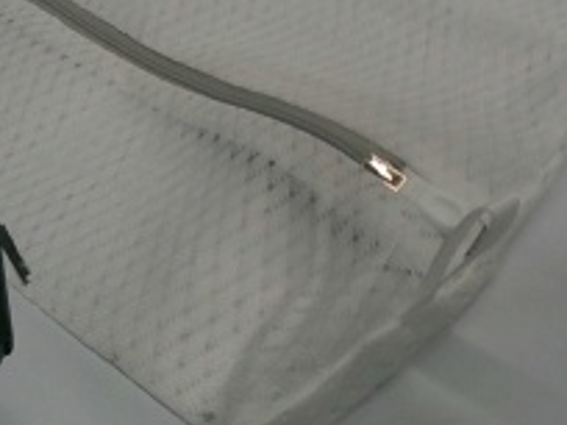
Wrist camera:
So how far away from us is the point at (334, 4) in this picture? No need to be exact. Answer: ~221 mm
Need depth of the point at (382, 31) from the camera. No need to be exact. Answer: ~211 mm
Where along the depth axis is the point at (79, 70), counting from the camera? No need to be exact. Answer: ~215 mm
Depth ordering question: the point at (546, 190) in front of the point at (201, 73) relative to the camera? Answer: Yes
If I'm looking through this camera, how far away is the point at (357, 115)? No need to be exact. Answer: ~191 mm
